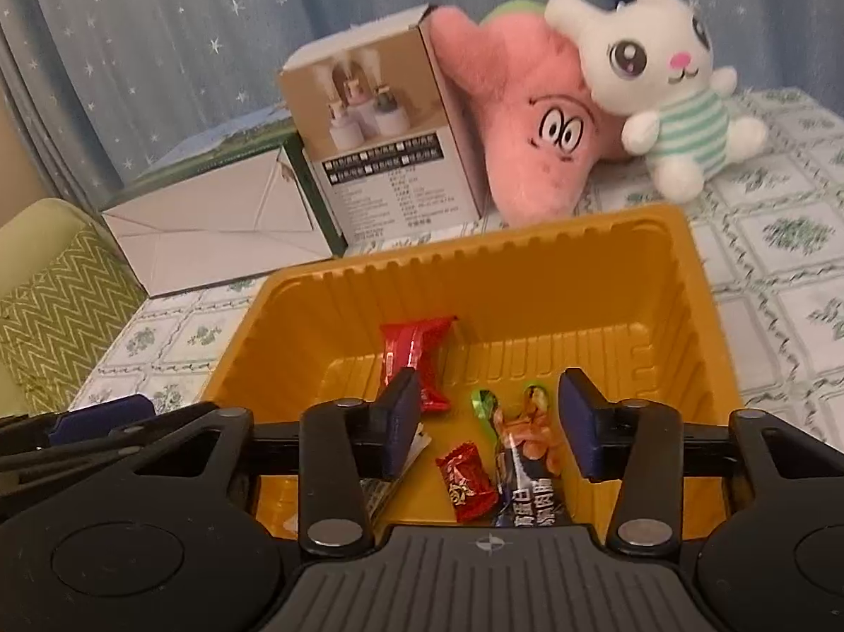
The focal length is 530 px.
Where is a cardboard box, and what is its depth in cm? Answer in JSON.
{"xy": [394, 152], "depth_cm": 43.5}
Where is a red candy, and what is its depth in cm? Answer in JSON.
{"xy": [473, 496], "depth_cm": 22.3}
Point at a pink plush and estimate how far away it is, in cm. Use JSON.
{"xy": [543, 130], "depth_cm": 41.8}
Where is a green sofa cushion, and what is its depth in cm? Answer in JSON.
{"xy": [52, 328], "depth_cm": 83.8}
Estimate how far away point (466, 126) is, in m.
0.447
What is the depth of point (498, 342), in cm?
32.2
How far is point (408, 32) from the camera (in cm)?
38.0
